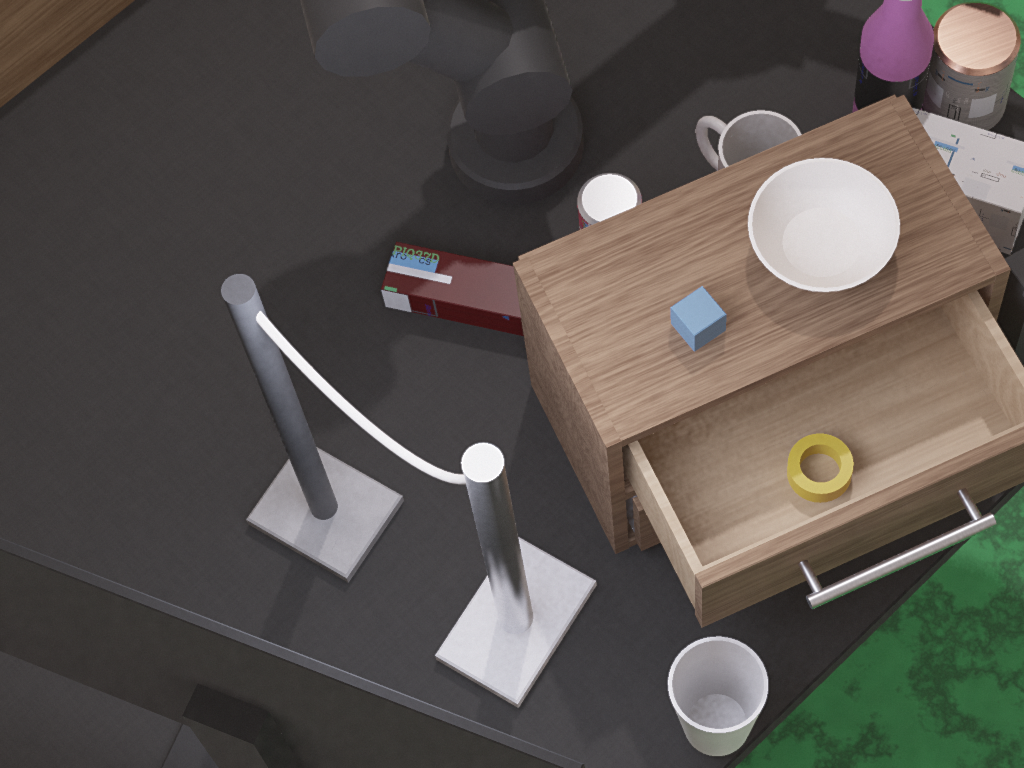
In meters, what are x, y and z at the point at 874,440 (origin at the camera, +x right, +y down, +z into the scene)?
(0.284, 0.044, 1.838)

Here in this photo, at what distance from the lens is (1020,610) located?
2563mm

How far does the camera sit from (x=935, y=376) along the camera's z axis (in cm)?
185.7

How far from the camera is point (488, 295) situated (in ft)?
6.596

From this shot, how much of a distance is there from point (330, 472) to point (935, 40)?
63.1cm

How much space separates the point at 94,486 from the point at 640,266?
0.530m

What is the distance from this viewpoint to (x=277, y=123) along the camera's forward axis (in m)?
2.138

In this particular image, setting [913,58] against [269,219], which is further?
[269,219]

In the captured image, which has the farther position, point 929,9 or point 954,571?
point 929,9

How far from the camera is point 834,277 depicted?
1.775 m

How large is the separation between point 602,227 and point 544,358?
0.120 m

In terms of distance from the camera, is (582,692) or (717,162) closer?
(582,692)

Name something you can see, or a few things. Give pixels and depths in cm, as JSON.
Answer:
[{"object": "can", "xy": [972, 64], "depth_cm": 198.6}, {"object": "block", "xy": [698, 318], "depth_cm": 174.2}]

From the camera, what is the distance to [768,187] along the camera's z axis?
1.782m

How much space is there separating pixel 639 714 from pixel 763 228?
0.407 metres

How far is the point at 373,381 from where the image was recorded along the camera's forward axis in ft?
6.645

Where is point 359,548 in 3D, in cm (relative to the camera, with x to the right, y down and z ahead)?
(-12.6, 13.6, 194.7)

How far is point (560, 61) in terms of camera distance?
1.938 metres
